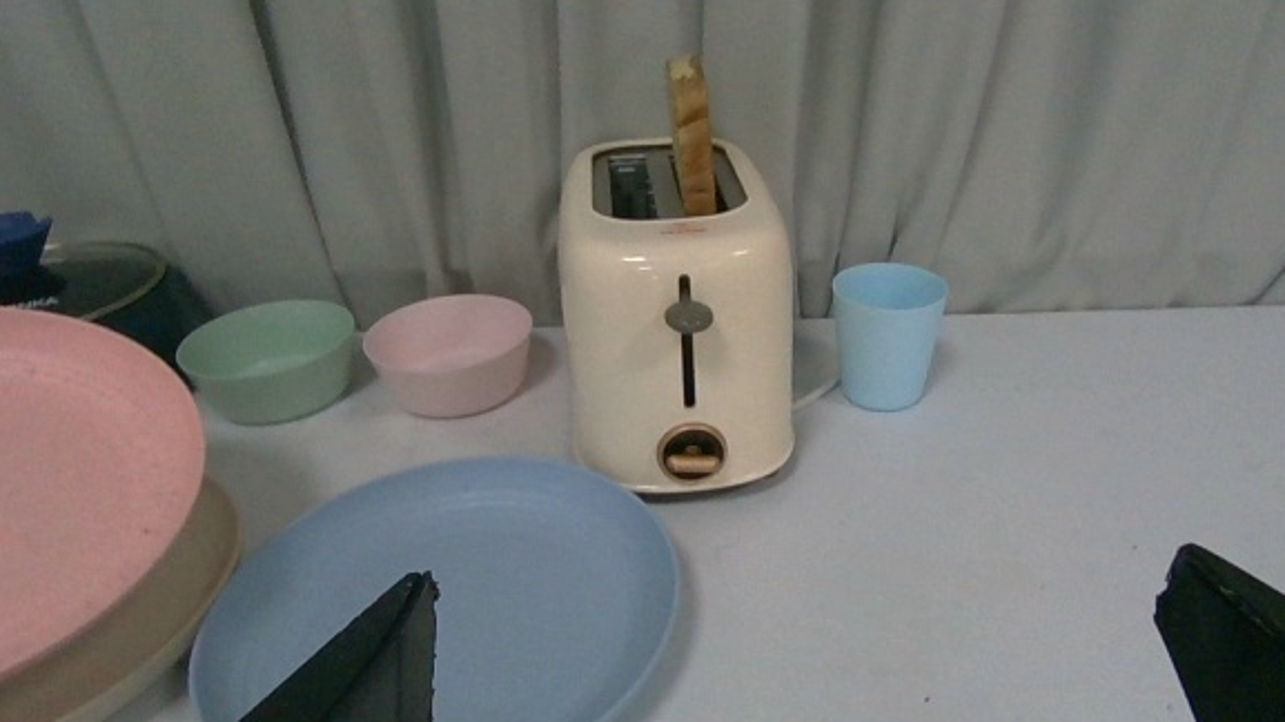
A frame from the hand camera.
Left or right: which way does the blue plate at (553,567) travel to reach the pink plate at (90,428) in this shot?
left
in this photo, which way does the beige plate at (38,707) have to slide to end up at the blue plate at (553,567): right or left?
right
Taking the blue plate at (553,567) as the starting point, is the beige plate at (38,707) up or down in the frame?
down
